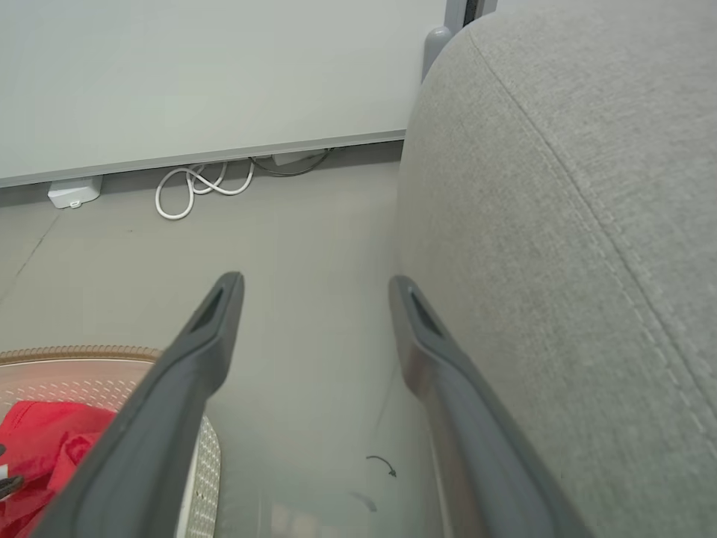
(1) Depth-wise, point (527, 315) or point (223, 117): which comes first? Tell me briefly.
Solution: Looks like point (527, 315).
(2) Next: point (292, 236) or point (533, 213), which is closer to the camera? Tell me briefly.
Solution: Point (533, 213) is nearer the lens.
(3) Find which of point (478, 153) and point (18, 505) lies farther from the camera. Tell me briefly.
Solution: Point (18, 505) is the more distant one.
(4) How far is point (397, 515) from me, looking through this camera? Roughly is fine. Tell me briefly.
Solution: 14 inches or so.
